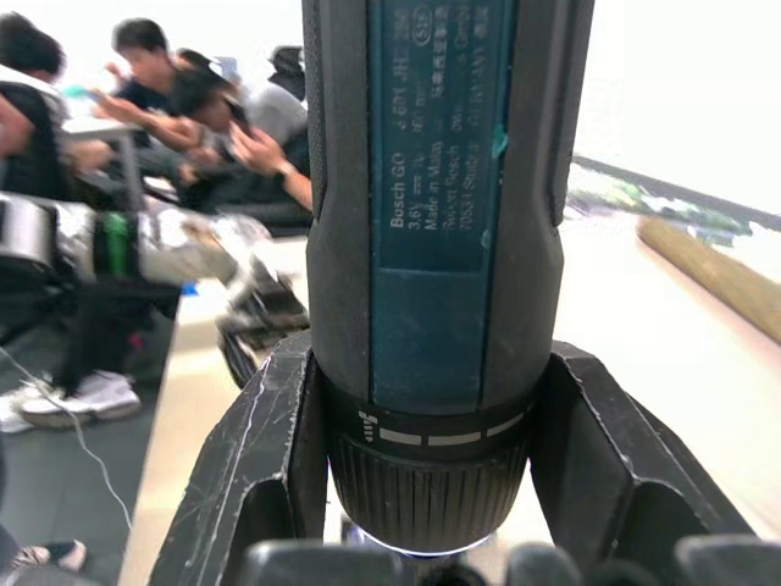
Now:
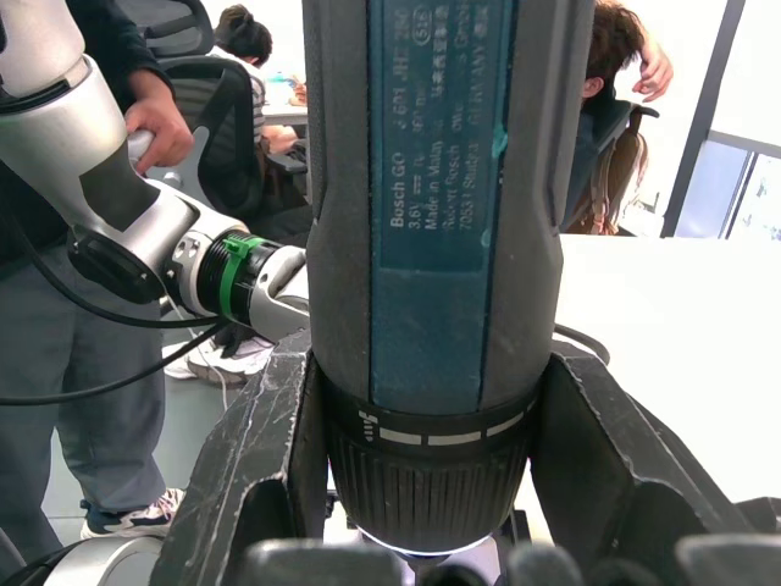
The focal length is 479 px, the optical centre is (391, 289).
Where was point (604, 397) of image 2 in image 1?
on the gripper
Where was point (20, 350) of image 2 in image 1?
out of view
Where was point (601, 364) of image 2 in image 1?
on the gripper
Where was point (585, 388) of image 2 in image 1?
on the gripper
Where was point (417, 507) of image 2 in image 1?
on the gripper
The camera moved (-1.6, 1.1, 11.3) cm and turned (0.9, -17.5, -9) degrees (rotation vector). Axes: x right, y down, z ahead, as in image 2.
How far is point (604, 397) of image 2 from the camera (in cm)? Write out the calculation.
Match in image 1: it moves with the camera, so can't triangulate
Depth by eye ≈ 6.6 cm
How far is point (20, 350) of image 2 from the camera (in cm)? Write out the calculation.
Match in image 1: out of view, so can't triangulate
Depth by eye ≈ 58.3 cm
